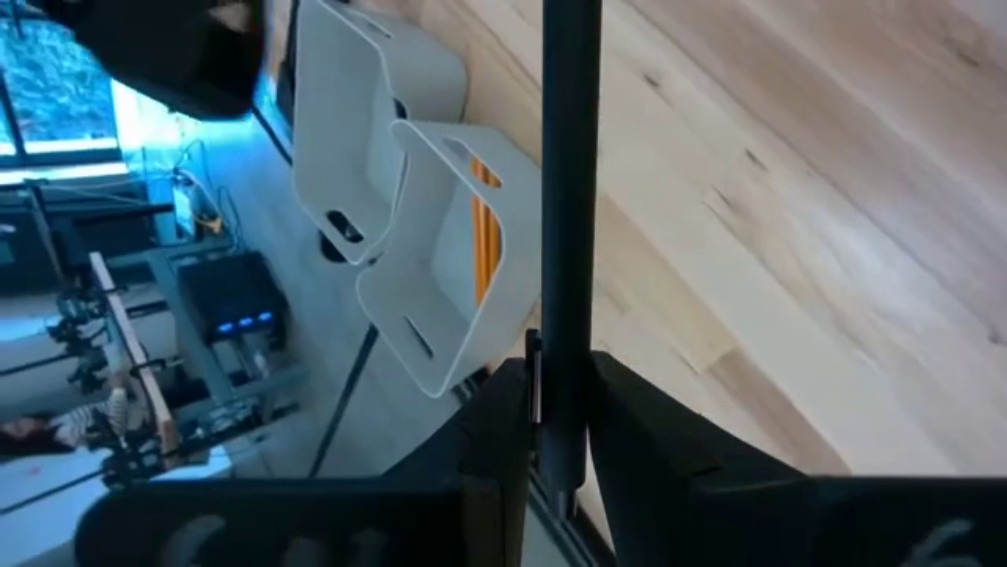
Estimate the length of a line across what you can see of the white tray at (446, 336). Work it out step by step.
Physical span ≈ 21.9 cm
Edge pixels: (425, 391), (484, 128)
Apparent span = √((484 − 425)² + (391 − 128)²) = 270 px
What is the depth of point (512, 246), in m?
0.32
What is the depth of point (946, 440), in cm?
24.2
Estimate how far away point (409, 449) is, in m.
2.52
